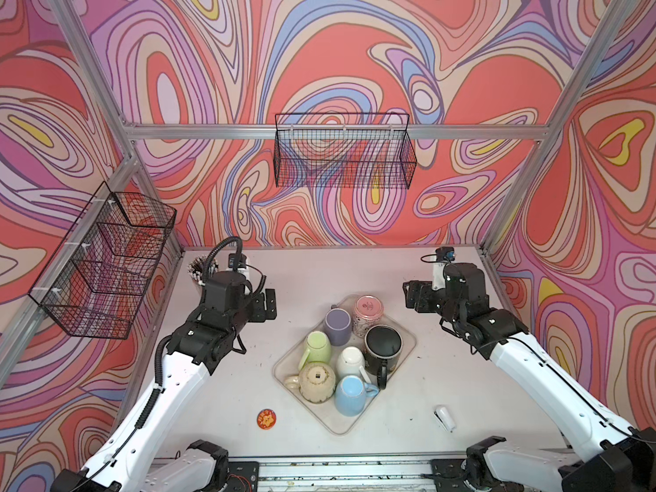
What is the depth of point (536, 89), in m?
0.838
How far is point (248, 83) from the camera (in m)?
0.840
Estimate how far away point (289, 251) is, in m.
1.270
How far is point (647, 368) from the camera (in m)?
0.655
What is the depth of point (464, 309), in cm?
57.8
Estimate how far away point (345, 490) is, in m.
0.744
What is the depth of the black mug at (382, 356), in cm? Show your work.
Edges: (364, 352), (399, 359)
True span ≈ 9.2 cm
Span in the image = √((399 - 364)² + (359 - 352)²) = 36 px
Focal length ≈ 320 px
Depth = focal length × true span / span in the image = 320 × 9.2 / 36 = 81.8 cm
